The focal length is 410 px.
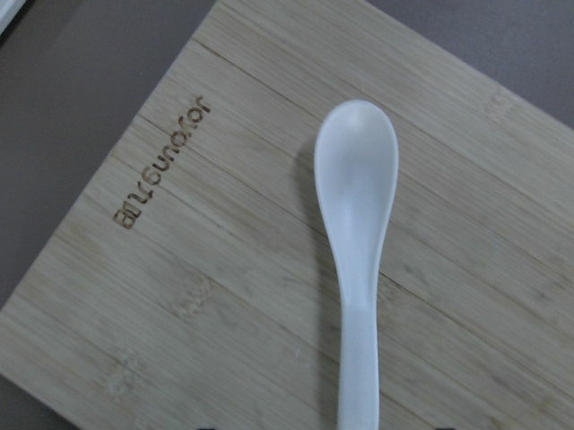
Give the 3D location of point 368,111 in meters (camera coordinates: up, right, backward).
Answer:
(0.043, 0.034, -0.175)

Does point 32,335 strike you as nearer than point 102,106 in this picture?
Yes

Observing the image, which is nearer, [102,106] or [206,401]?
[206,401]

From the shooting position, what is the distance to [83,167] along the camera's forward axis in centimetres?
20.6

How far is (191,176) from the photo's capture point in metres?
0.19

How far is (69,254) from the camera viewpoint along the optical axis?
18.9 centimetres

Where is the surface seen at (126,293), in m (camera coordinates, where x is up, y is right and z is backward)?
(-0.036, -0.073, -0.188)

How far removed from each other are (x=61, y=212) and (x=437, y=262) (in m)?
0.18

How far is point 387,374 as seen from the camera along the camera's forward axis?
7.33 inches

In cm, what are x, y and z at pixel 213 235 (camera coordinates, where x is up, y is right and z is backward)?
(-1.0, -3.5, -19.1)

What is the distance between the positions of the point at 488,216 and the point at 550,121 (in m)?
0.06

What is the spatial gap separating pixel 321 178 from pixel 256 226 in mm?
38

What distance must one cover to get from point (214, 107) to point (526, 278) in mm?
166

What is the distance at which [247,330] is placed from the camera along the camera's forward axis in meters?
0.19

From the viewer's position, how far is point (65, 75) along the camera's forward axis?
210mm

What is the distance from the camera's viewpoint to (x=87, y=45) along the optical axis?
21.2cm

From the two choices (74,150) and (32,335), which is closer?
(32,335)

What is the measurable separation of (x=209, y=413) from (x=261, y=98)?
14.6cm

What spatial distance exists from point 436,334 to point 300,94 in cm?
12.8

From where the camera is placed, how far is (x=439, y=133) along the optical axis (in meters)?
0.20

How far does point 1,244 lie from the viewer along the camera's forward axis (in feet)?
0.66
